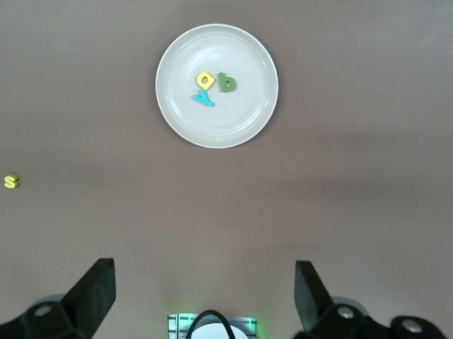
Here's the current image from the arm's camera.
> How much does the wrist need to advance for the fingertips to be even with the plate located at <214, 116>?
The plate located at <214, 116> is 0.379 m ahead.
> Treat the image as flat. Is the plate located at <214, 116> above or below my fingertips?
In the image, the plate located at <214, 116> is above the fingertips.
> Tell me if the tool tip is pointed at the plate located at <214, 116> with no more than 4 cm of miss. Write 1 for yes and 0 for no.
0
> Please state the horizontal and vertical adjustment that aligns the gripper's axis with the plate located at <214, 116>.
The gripper should go 0.009 m to the left and 0.084 m up.
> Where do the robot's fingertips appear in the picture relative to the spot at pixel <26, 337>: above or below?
In the picture, the robot's fingertips are above the spot at pixel <26, 337>.
